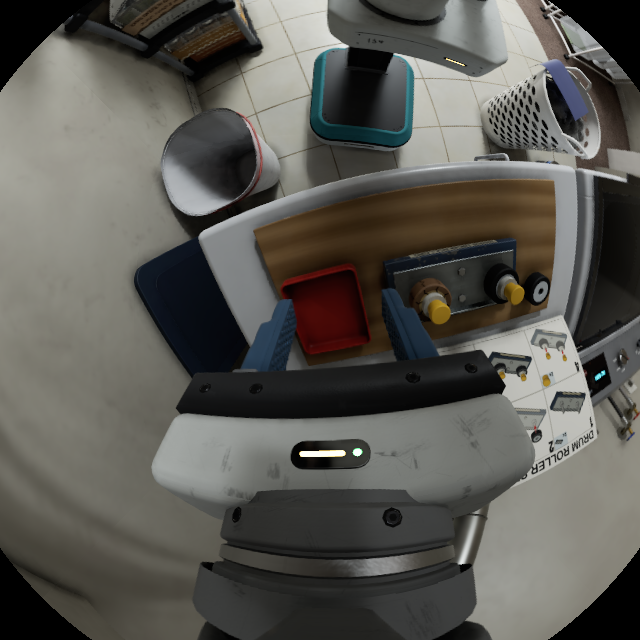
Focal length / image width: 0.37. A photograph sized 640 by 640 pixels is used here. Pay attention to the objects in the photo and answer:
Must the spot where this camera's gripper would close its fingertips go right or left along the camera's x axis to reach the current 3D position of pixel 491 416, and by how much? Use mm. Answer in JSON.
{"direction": "right", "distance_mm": 33}

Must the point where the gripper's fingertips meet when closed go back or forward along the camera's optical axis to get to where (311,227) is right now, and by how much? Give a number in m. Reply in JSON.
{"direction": "forward", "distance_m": 0.143}

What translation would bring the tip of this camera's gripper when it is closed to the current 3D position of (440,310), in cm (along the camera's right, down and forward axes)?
(13.4, -0.2, 10.0)

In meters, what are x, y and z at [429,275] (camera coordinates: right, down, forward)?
(0.156, -0.064, 0.310)

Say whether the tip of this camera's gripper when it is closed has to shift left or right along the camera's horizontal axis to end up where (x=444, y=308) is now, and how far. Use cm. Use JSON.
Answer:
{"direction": "right", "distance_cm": 13.9}

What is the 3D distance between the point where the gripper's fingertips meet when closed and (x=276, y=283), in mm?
211

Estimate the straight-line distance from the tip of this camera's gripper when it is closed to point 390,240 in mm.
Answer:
196

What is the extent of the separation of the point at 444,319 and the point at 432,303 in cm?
2.6

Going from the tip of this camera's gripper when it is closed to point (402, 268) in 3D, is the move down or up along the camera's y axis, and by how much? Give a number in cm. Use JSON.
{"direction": "up", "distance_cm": 6.2}

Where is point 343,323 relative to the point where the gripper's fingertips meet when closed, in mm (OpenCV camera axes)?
(25, 15, 215)

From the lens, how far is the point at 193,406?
0.069m

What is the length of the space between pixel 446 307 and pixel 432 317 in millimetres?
22

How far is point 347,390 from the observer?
68mm

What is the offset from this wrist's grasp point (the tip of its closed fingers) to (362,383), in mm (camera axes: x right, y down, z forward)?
(1, 29, -94)

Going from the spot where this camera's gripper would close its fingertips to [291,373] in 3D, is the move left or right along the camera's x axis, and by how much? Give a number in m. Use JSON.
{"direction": "left", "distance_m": 0.022}

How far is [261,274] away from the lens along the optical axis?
0.362m

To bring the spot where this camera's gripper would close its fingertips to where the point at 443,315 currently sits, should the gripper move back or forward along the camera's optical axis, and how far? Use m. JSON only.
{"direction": "forward", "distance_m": 0.103}

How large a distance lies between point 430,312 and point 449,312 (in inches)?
0.99

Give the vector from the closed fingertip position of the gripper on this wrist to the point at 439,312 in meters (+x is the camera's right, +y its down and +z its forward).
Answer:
(0.134, 0.000, 0.101)

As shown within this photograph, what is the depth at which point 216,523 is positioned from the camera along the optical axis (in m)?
0.521
